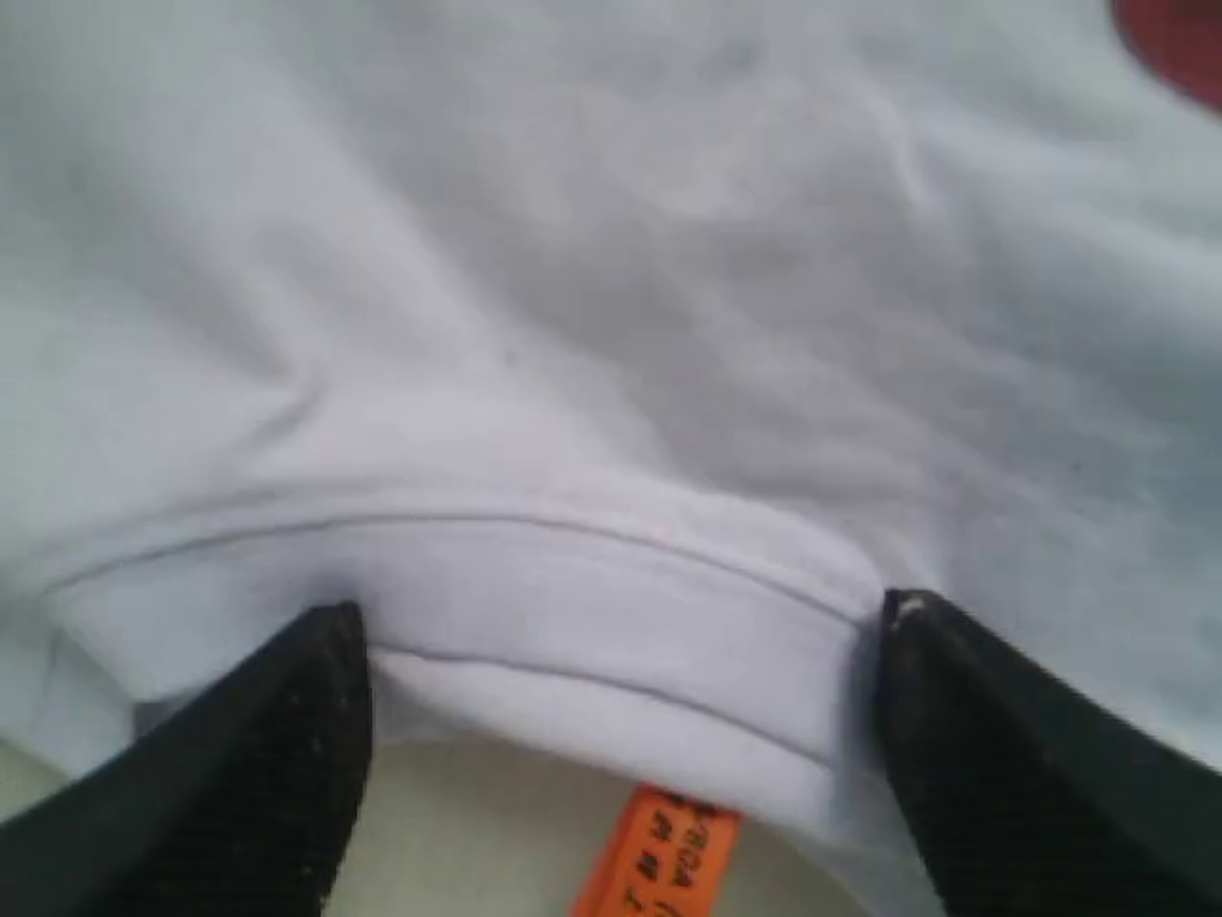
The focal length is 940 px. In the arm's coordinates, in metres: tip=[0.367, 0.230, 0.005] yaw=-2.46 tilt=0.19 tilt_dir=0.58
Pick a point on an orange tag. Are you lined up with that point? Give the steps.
Orange tag: at (659, 862)
Spot straight below the gripper: (620, 666)
Error right in the image ≈ 0.006 m
Error up in the image ≈ -0.027 m
Image right, in the arm's axes = (cos(yaw), sin(yaw)) = (cos(-2.46), sin(-2.46)) = (-0.777, -0.630)
Image up, in the arm's axes = (-sin(yaw), cos(yaw)) = (0.630, -0.777)
Move = error right * image right + error up * image up = 0.006 * (-0.777, -0.630) + (-0.027) * (0.630, -0.777) = (-0.022, 0.017) m
Goal = tip + move = (0.367, 0.230) + (-0.022, 0.017) = (0.345, 0.247) m
Length of the move = sqrt((-0.022)^2 + 0.017^2) = 0.028 m
Lined up (within 0.02 m)? 0.028 >= 0.02, so no
